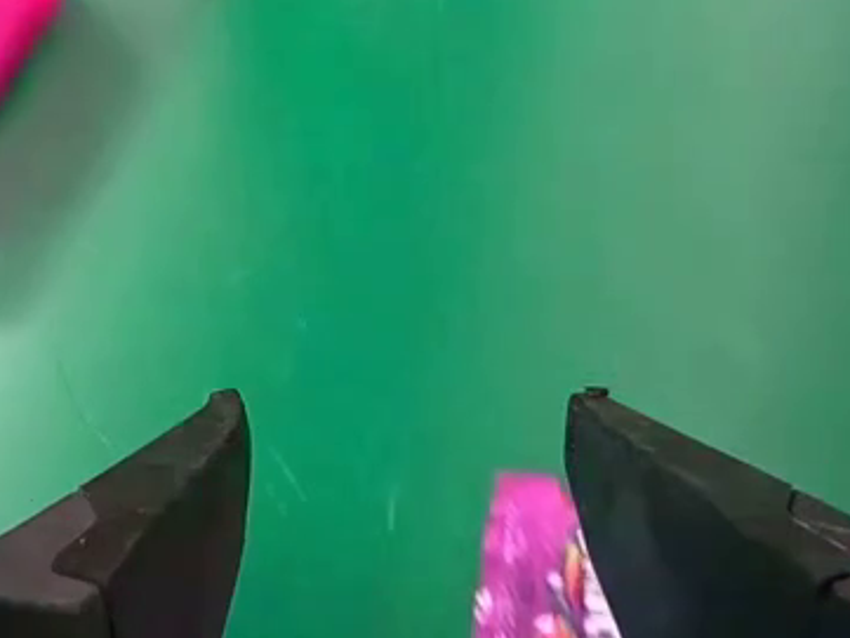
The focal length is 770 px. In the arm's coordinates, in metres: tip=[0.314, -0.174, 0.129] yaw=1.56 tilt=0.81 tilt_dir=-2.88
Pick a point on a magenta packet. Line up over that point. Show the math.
Magenta packet: at (545, 603)
Spot straight below the gripper: (498, 536)
Offset right in the image ≈ 0.012 m
Offset up in the image ≈ -0.019 m
Image right, in the arm's axes = (cos(yaw), sin(yaw)) = (cos(1.56), sin(1.56)) = (0.011, 1.000)
Image up, in the arm's axes = (-sin(yaw), cos(yaw)) = (-1.000, 0.011)
Move = offset right × image right + offset up × image up = 0.012 × (0.011, 1.000) + (-0.019) × (-1.000, 0.011) = (0.019, 0.012) m
Goal = tip + move = (0.314, -0.174) + (0.019, 0.012) = (0.333, -0.162) m
Distance to move = √(0.019² + 0.012²) = 0.022 m
Lined up already (within 0.02 m)? 0.022 ≥ 0.02, so no
